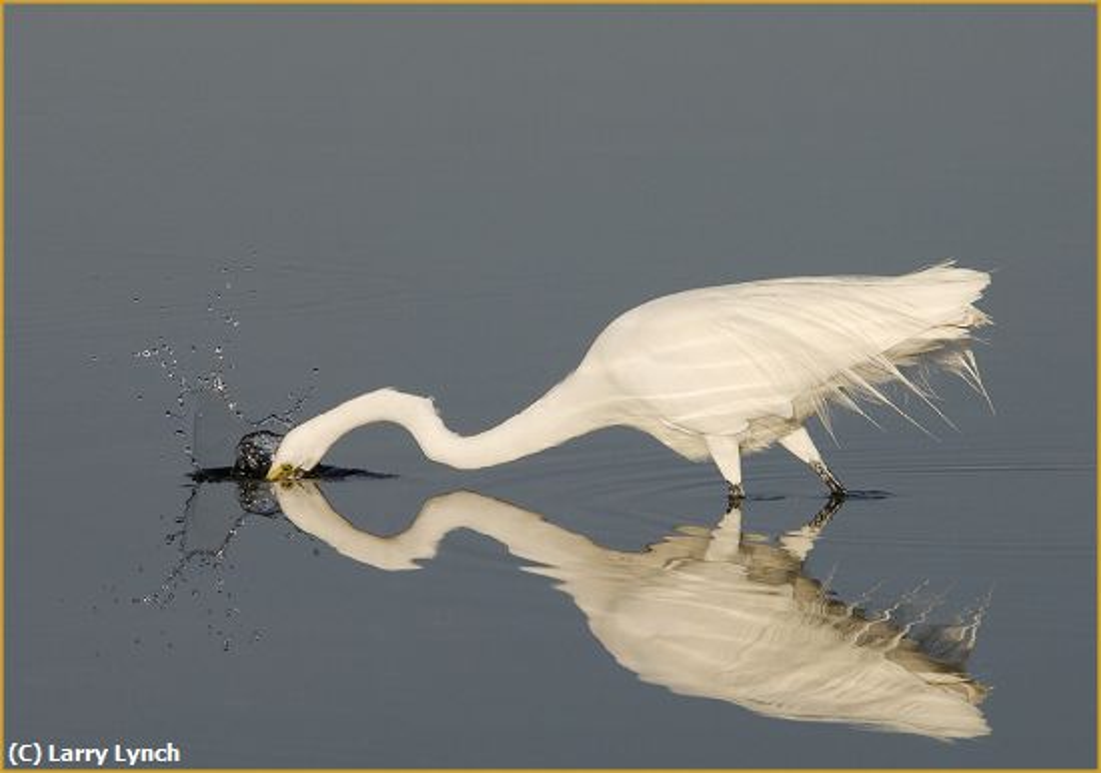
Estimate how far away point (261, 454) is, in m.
16.09
